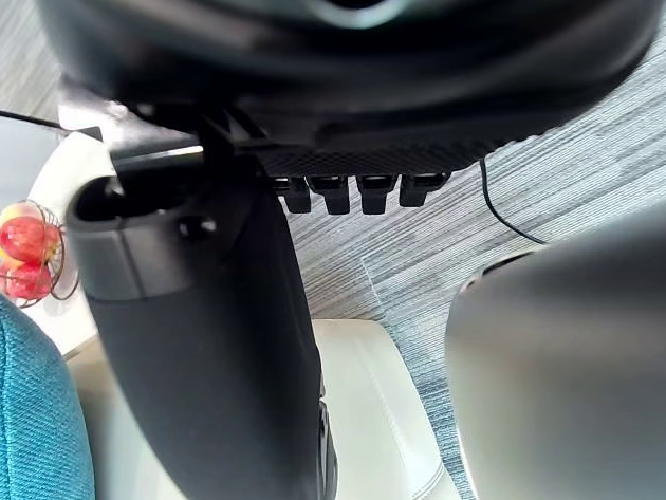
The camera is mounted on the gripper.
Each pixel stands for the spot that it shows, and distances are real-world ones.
Between pixel (523, 330) and pixel (103, 474), how far is it? Say it as you would aloud. ten inches
Identify the one closer to the camera: pixel (597, 261) or pixel (289, 383). pixel (289, 383)
Q: distance between pixel (289, 383) and pixel (605, 329)? Say it as you would aloud. four inches
Pixel (597, 261) to pixel (516, 180), how far? Say it as you would aloud. twenty-two inches
Find the distance between pixel (103, 474) and the camera. Say it as you would aloud. eight inches
What is the distance between the camera and pixel (605, 329)? Say it as you would aloud. three inches
